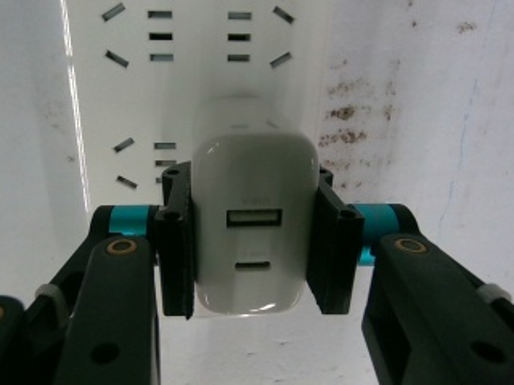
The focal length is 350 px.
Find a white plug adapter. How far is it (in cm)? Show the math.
Pixel: (254, 162)
Edges: (195, 206), (312, 206)
Span in pixels = 312 - 195 = 117 px
True span ≈ 3.0 cm
Distance = focal length * true span / span in pixels = 350 * 3.0 / 117 = 9.0 cm
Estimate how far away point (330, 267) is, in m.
0.085
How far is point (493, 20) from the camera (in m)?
0.145
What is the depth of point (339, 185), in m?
0.165
